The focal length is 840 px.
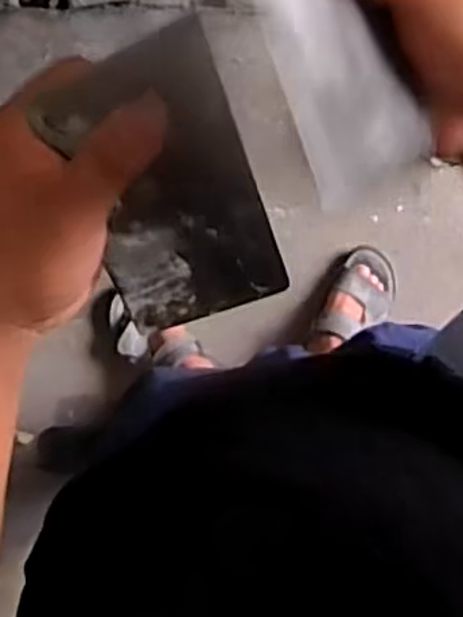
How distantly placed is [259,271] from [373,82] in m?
0.126

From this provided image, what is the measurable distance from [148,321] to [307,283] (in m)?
0.973

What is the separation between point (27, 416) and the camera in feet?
4.486

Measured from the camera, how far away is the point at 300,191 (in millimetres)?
1298

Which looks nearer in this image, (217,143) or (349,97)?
(349,97)

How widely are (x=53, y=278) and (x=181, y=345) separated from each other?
96.4 centimetres

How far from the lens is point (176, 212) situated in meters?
0.349

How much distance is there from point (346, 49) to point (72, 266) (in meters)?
0.137

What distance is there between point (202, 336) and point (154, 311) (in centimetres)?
93.0

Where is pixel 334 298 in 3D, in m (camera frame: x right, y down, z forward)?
(0.161, -0.017, 1.302)

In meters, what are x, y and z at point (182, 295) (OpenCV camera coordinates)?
(-0.022, -0.006, 0.379)

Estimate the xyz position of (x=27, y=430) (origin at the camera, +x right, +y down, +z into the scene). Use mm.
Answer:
(-327, 193, 1384)

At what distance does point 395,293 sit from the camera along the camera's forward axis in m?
1.323

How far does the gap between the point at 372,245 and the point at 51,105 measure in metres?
1.052

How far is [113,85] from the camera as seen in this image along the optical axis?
0.315 metres

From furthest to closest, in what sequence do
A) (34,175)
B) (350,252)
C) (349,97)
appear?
(350,252) → (34,175) → (349,97)

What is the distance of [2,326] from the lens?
13.00 inches

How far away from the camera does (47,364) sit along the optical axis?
1353 millimetres

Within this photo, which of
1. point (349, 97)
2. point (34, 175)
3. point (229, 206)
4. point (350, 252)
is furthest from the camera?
point (350, 252)

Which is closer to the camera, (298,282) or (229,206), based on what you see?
(229,206)

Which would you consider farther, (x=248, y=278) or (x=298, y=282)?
(x=298, y=282)

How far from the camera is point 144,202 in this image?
344mm

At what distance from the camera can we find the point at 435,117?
0.958 feet
